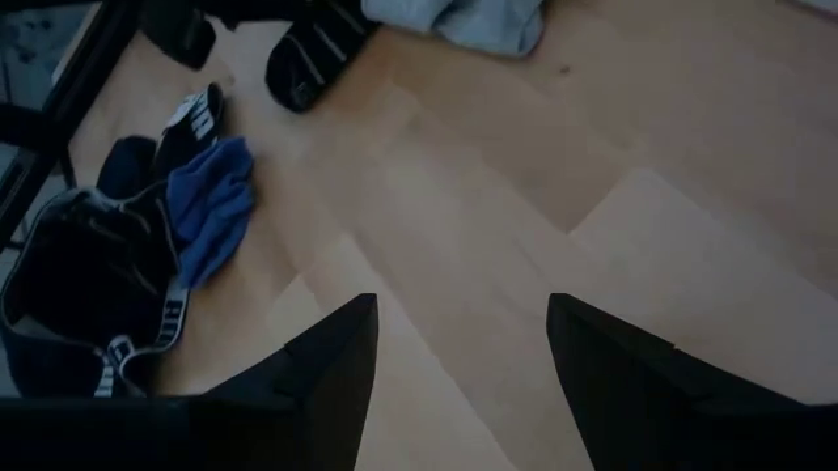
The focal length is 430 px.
[request] If you read the photo like a line of English text, does the cloth located at [207, 191] come before or after the middle?
[reply] before
[request] If I push the cloth located at [207, 191] from its right side, will it move away from the centre or toward the centre of the photo?
[reply] away from the centre
